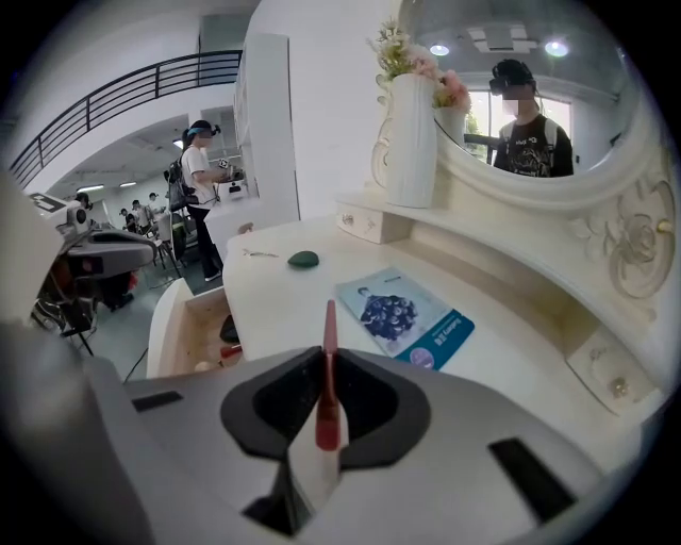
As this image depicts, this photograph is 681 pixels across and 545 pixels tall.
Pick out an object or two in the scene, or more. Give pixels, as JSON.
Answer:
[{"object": "red stick", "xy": [328, 319]}]

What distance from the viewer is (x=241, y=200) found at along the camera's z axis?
1.200 meters

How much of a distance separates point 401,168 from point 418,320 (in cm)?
25.1

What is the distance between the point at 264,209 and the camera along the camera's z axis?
36.85 inches

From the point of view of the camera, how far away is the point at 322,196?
73.1 cm

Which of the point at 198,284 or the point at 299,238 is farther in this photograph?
the point at 198,284

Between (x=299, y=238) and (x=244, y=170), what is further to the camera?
(x=244, y=170)

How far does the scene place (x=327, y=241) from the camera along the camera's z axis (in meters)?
0.365

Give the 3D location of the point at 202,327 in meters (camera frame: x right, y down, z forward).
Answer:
(-0.316, 0.134, 0.318)

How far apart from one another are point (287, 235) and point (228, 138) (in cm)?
377.2

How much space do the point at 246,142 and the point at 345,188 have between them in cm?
117.3

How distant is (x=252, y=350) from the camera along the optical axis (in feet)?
0.490

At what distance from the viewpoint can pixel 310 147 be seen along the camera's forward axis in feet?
2.225

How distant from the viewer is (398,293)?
8.03 inches

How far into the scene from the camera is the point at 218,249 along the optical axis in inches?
35.12

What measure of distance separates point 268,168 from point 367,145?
2.292 feet

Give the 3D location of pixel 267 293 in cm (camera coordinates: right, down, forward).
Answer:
(-9.4, 3.0, 22.3)

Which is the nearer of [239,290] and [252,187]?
[239,290]
